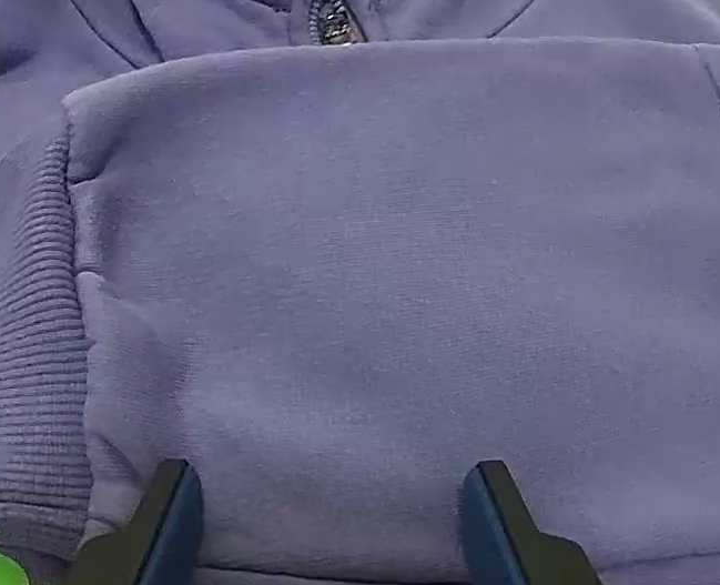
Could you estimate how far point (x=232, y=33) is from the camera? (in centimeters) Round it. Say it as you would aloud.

nineteen centimetres

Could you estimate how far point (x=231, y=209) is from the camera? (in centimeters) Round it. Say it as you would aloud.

fifteen centimetres

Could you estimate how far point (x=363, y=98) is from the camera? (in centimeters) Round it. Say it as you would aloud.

seventeen centimetres

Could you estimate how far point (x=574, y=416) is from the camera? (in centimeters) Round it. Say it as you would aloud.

thirteen centimetres

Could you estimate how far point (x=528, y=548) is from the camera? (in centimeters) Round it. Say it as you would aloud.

nine centimetres

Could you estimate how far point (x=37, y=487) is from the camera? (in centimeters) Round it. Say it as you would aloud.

eleven centimetres

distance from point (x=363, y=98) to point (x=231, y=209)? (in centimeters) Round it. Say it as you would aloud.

five centimetres

